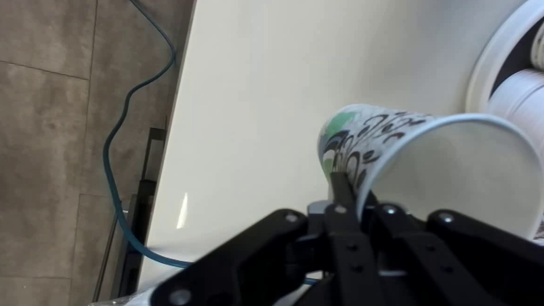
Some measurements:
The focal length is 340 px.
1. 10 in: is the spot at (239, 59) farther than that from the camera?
Yes
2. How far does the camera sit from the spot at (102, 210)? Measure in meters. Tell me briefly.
Relative to the camera, the spot at (102, 210) sits at a depth of 1.480 m.
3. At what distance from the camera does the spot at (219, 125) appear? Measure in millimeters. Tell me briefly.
In camera coordinates, the spot at (219, 125) has a depth of 386 mm.
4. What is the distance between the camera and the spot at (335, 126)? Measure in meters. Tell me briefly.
Measured from the camera, the spot at (335, 126) is 0.201 m away.
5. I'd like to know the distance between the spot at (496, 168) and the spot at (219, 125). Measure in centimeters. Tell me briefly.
The spot at (496, 168) and the spot at (219, 125) are 29.0 cm apart.
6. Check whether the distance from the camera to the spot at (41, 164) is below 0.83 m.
No
